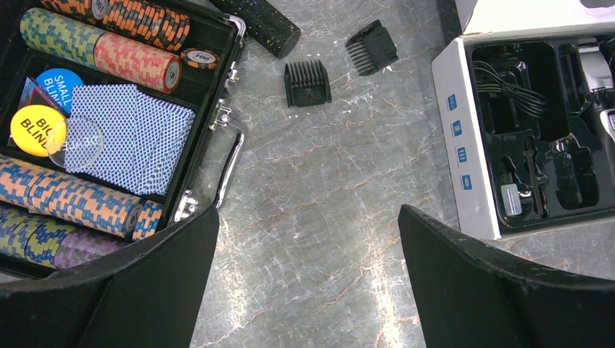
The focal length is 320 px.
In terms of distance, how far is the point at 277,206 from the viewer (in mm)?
340

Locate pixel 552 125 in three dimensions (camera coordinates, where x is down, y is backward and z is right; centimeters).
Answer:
(-5.5, -34.2, 26.4)

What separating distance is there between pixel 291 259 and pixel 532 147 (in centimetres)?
27.7

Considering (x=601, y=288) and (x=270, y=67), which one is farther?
(x=270, y=67)

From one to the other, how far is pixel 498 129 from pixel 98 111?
1.400 ft

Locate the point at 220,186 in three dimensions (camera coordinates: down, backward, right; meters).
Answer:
(0.012, -0.327, -0.096)

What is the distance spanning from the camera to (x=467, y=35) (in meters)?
0.317

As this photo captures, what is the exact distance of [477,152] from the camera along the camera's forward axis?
1.008 ft

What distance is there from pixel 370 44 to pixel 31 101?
353mm

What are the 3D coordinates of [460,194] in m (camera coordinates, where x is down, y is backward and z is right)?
(0.021, -0.348, 0.164)

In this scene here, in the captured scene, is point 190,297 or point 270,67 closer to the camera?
point 190,297

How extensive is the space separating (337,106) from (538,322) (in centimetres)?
31.7

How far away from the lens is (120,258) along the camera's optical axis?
8.6 cm

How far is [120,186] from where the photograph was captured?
302mm

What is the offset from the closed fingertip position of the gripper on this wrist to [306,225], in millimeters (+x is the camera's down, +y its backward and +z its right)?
(36, -192, -5)

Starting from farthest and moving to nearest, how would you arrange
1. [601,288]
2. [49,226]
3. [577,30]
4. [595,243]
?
[595,243] > [577,30] > [49,226] > [601,288]

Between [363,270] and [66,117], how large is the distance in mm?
340

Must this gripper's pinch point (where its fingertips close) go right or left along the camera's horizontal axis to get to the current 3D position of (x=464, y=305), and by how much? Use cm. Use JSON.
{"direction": "right", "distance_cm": 4.4}

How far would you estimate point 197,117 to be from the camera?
0.981 ft

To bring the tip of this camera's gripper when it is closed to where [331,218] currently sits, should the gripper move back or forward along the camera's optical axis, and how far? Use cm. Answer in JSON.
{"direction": "forward", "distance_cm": 19.6}

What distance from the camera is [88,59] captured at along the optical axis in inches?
11.56

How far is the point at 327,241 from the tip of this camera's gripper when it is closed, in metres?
0.201

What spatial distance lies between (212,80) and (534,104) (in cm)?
34.6

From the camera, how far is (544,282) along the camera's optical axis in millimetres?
62

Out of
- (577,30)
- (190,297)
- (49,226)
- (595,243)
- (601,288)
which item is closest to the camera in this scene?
(601,288)

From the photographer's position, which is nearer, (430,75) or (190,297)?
(190,297)

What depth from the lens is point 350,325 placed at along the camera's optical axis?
33.6 cm
